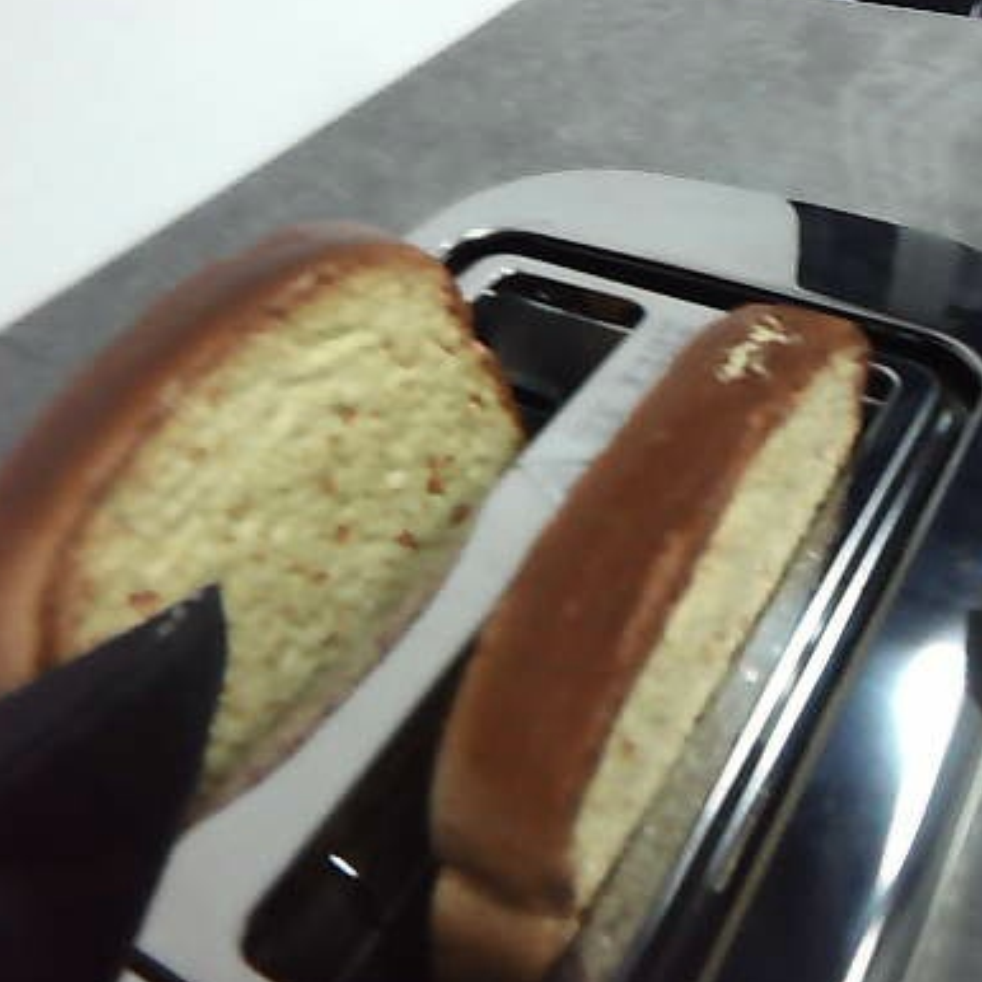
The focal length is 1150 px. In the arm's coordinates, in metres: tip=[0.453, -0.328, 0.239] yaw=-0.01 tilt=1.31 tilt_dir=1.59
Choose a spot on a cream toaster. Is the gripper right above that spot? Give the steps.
Cream toaster: at (965, 543)
Where the gripper would land: (599, 621)
Offset right in the picture ≈ 0.055 m
Offset up in the picture ≈ 0.043 m
Picture right, in the arm's axes = (cos(yaw), sin(yaw)) = (cos(-0.01), sin(-0.01)) = (1.000, -0.010)
Picture up, in the arm's axes = (-sin(yaw), cos(yaw)) = (0.010, 1.000)
Move = offset right * picture right + offset up * picture up = 0.055 * (1.000, -0.010) + 0.043 * (0.010, 1.000) = (0.055, 0.042) m
New position = tip + move = (0.453, -0.328) + (0.055, 0.042) = (0.508, -0.286) m
Distance to move = sqrt(0.055^2 + 0.042^2) = 0.069 m
Lined up (within 0.02 m)? 0.069 >= 0.02, so no
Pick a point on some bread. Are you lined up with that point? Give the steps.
Bread: at (647, 591)
Where the gripper would land: (599, 621)
Offset right in the picture ≈ 0.006 m
Offset up in the picture ≈ 0.002 m
Picture right, in the arm's axes = (cos(yaw), sin(yaw)) = (cos(-0.01), sin(-0.01)) = (1.000, -0.010)
Picture up, in the arm's axes = (-sin(yaw), cos(yaw)) = (0.010, 1.000)
Move = offset right * picture right + offset up * picture up = 0.006 * (1.000, -0.010) + 0.002 * (0.010, 1.000) = (0.006, 0.002) m
New position = tip + move = (0.453, -0.328) + (0.006, 0.002) = (0.459, -0.326) m
Distance to move = sqrt(0.006^2 + 0.002^2) = 0.006 m
Lined up (within 0.02 m)? 0.006 < 0.02, so yes
